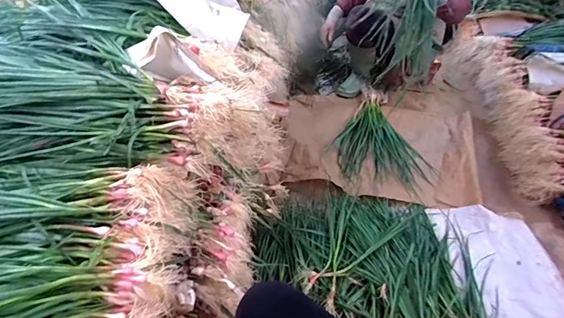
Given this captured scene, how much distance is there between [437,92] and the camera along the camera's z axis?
184.9 centimetres

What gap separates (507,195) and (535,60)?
2.420 feet

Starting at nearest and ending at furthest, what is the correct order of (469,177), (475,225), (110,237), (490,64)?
(110,237) < (475,225) < (469,177) < (490,64)

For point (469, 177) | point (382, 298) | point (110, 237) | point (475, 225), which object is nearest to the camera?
point (110, 237)

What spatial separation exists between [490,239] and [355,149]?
1.812 ft

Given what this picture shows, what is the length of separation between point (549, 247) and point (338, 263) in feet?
2.28

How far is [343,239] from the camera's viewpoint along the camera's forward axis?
3.516ft

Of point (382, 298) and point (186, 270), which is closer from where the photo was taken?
point (186, 270)

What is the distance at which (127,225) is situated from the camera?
2.068 ft

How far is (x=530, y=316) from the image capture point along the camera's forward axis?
1.01 m

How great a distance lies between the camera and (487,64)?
180.0cm

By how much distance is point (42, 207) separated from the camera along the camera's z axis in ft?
1.98

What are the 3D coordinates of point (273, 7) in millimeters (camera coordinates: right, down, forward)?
(-26, -456, 1144)

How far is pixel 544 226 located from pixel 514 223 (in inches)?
3.42

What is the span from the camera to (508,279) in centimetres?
107.7

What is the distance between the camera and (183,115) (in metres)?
0.71

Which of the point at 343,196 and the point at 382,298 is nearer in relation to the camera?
the point at 382,298

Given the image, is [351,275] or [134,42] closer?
[134,42]

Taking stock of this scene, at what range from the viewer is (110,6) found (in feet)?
3.00

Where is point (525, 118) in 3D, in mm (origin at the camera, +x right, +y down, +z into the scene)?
(929, -154, 1441)

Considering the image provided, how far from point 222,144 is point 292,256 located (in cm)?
42.9

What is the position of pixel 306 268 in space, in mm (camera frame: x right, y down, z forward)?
(64, 287, 989)

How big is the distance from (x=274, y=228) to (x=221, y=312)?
0.36 meters
